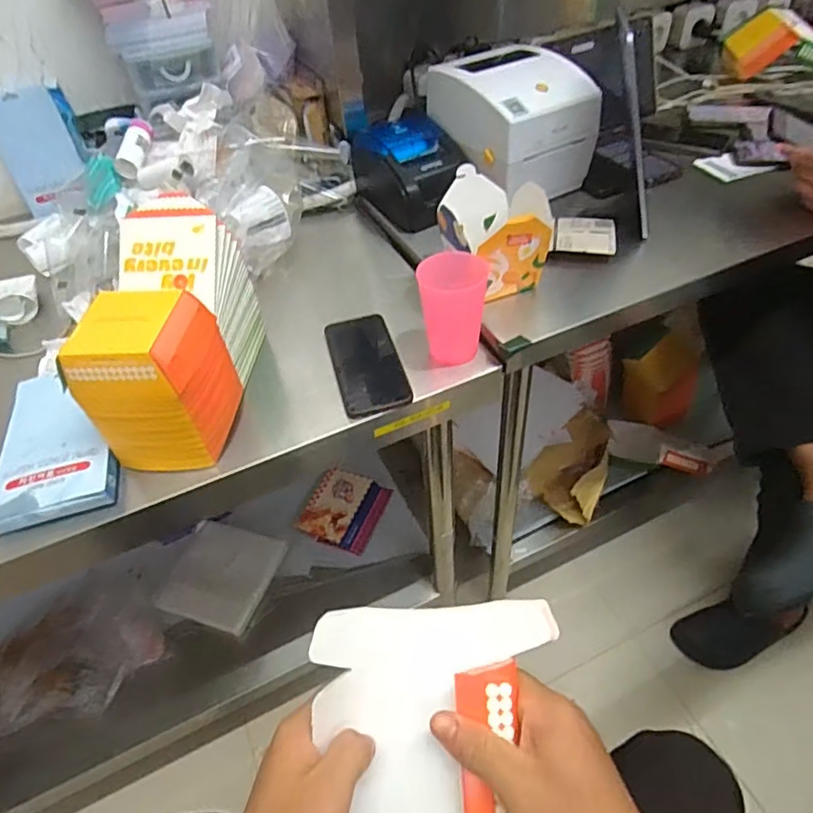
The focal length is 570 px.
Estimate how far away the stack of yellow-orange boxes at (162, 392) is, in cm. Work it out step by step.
Opposite edges: (63, 380), (242, 381)
True size ≈ 18.4 cm
Apparent size = √((242 − 63)² + (381 − 380)²) = 179 px
Distance = focal length × true size / apparent size = 570 × 18.4 / 179 = 58.6 cm
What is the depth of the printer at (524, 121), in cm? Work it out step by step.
Opposite edges: (425, 108), (602, 108)
True size ≈ 27.0 cm
Apparent size = 602 − 425 = 177 px
Distance = focal length × true size / apparent size = 570 × 27.0 / 177 = 86.9 cm
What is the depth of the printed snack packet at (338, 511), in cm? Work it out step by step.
Opposite edges: (360, 474), (325, 545)
True size ≈ 17.4 cm
Apparent size = √((360 − 325)² + (545 − 474)²) = 79 px
Distance = focal length × true size / apparent size = 570 × 17.4 / 79 = 125.5 cm
